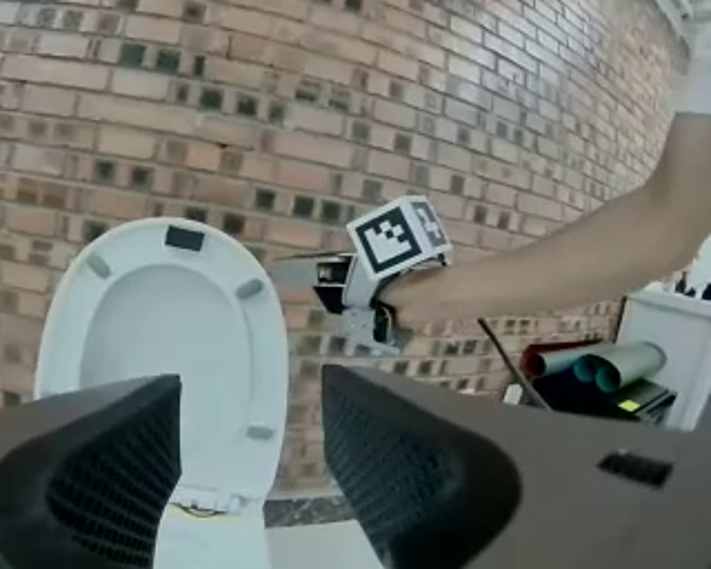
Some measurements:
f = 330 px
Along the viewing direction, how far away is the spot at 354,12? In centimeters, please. ~62.4cm
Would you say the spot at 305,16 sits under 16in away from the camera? no
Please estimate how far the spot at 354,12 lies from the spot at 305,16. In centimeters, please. ~12.6cm
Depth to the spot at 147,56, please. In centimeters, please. ~46.0cm
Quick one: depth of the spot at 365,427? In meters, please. ~0.090m
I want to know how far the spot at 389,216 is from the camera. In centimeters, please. ~33.9cm
